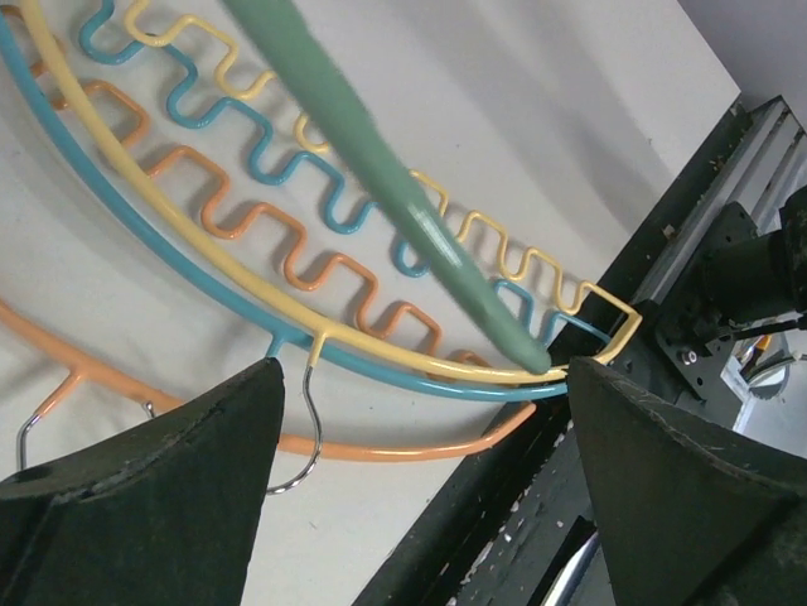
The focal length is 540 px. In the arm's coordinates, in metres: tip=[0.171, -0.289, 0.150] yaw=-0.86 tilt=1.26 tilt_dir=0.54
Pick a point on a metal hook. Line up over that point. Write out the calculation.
Metal hook: pixel (293, 482)
Where the gripper would land: (292, 425)
Gap right in the picture ≈ 0.002 m
Gap up in the picture ≈ -0.027 m
Picture right, in the arm's axes = (cos(yaw), sin(yaw)) = (cos(-0.86), sin(-0.86)) = (0.652, -0.758)
Picture up, in the arm's axes = (-sin(yaw), cos(yaw)) = (0.758, 0.652)
Move = gap right × picture right + gap up × picture up = 0.002 × (0.652, -0.758) + (-0.027) × (0.758, 0.652) = (-0.019, -0.019) m
Goal = tip + move = (0.171, -0.289) + (-0.019, -0.019) = (0.152, -0.308) m
Length of the move = √((-0.019)² + (-0.019)²) = 0.027 m
Lined up to begin with (within 0.02 m)? 0.027 ≥ 0.02, so no
